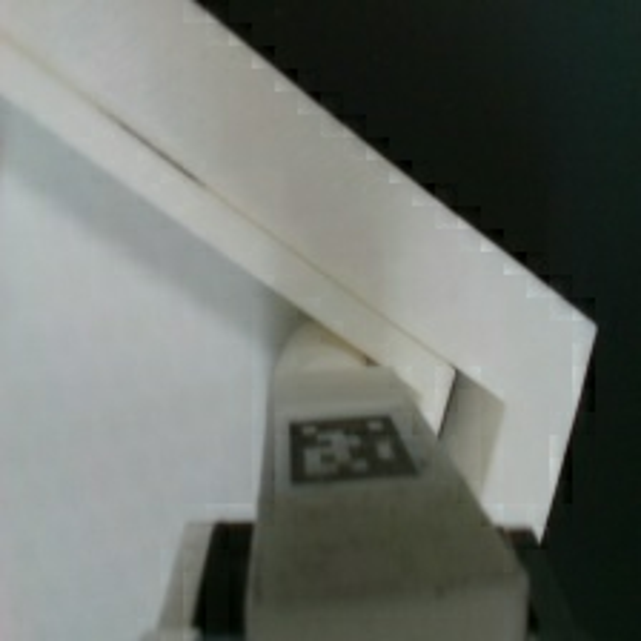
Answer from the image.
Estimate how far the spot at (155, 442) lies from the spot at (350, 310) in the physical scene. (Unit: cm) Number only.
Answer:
6.6
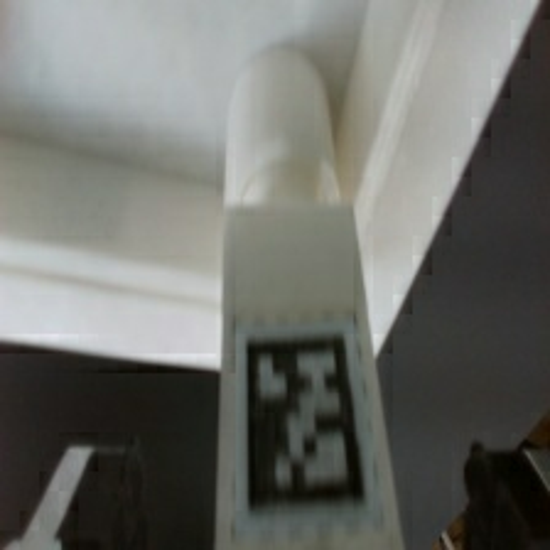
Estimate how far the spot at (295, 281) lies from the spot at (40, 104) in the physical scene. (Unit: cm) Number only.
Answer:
9.4
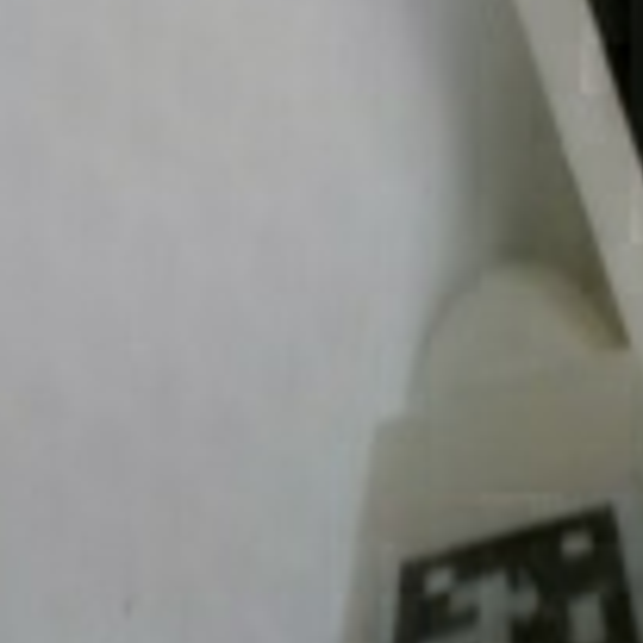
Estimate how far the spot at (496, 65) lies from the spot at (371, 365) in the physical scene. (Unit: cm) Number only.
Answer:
2.9
